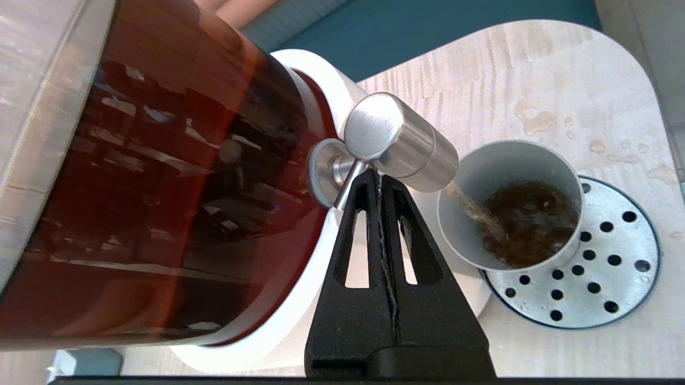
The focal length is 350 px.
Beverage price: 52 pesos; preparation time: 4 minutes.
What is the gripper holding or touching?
The metal tap

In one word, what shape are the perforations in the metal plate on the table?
Round

closer to camera: the tap at (398, 141) or pixel (31, 358)?
the tap at (398, 141)

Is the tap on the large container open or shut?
The tap is open.

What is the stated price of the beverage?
52 pesos

